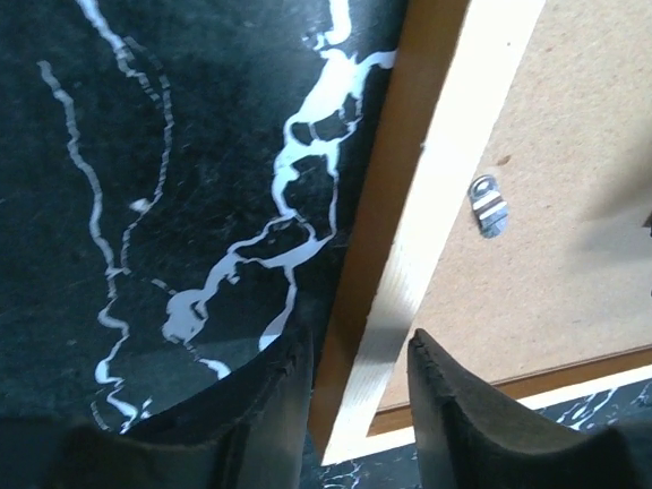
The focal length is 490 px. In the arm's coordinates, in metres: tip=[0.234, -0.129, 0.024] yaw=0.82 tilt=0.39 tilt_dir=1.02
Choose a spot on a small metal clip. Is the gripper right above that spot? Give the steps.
Small metal clip: at (489, 206)
Spot straight below the gripper: (358, 334)
Offset right in the picture ≈ 0.039 m
Offset up in the picture ≈ 0.038 m
Picture right, in the arm's axes = (cos(yaw), sin(yaw)) = (cos(0.82), sin(0.82)) = (0.682, 0.731)
Picture up, in the arm's axes = (-sin(yaw), cos(yaw)) = (-0.731, 0.682)
Move = offset right * picture right + offset up * picture up = 0.039 * (0.682, 0.731) + 0.038 * (-0.731, 0.682) = (-0.001, 0.054) m
New position = tip + move = (0.234, -0.129) + (-0.001, 0.054) = (0.233, -0.075) m
Length of the move = sqrt((-0.001)^2 + 0.054^2) = 0.054 m
Lined up (within 0.02 m)? 0.054 >= 0.02, so no
